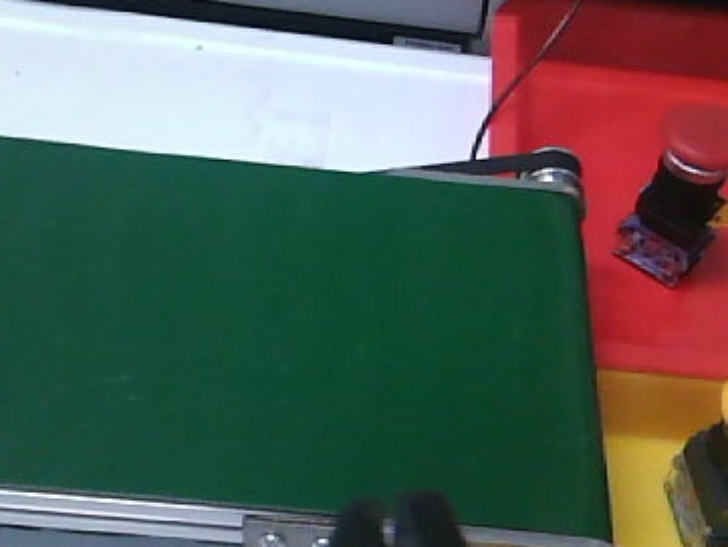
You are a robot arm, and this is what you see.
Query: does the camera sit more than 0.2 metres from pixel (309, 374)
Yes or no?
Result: Yes
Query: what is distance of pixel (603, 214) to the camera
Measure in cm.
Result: 47.7 centimetres
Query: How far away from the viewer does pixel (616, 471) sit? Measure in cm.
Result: 38.4 centimetres
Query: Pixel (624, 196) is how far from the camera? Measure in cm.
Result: 48.7 centimetres
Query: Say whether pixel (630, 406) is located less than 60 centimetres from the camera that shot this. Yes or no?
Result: Yes
